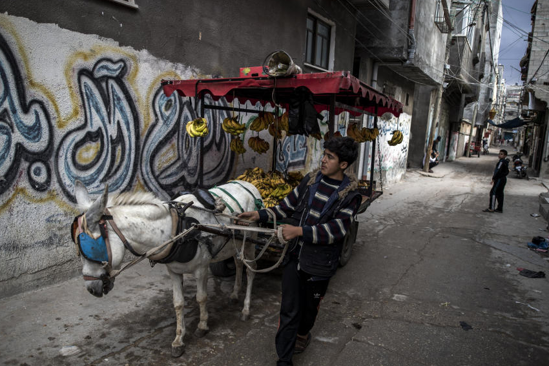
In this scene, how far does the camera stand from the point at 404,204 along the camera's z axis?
1101 cm

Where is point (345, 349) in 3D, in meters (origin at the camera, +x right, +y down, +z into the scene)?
(0.68, 1.60, 3.43)

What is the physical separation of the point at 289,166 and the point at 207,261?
20.0 feet

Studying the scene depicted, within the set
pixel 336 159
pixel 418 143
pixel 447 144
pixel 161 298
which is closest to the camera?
pixel 336 159

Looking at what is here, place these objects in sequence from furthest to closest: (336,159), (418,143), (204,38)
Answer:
(418,143)
(204,38)
(336,159)

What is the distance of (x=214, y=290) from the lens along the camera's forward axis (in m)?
4.59

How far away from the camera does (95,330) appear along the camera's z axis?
3573 mm

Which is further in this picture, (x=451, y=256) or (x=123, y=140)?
(x=451, y=256)

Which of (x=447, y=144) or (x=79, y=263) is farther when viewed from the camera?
(x=447, y=144)

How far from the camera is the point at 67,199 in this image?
4.50m

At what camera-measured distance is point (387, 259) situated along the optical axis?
19.9 ft

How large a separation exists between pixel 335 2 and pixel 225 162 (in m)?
5.96

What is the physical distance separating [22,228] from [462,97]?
31.1 m

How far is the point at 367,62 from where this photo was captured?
12299 millimetres

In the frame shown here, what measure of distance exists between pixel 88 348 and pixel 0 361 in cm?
66

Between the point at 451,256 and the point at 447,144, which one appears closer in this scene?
the point at 451,256

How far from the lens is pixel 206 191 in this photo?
3.53 m

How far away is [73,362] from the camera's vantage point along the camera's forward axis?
308cm

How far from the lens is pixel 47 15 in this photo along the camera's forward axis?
4133mm

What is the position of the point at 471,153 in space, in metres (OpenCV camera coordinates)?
(22.33, -3.28, 40.73)

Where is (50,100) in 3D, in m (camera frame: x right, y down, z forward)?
(-2.64, -0.97, 4.25)

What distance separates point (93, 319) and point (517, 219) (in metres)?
10.2

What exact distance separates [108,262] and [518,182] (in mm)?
19595
